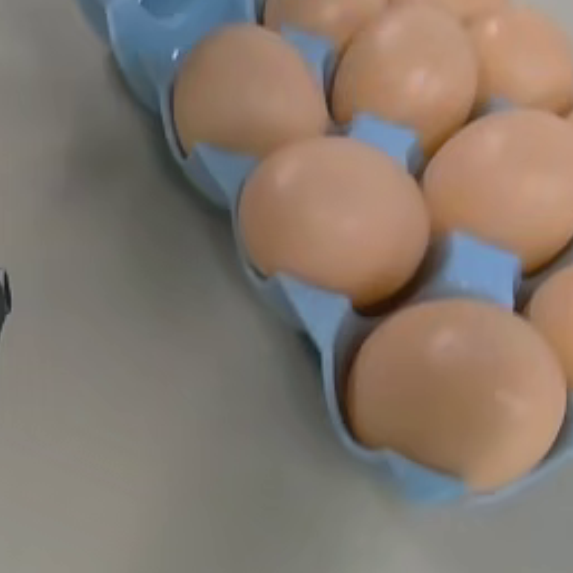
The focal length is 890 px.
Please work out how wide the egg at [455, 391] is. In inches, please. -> 1.7 inches
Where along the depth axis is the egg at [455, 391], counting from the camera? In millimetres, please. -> 175 millimetres
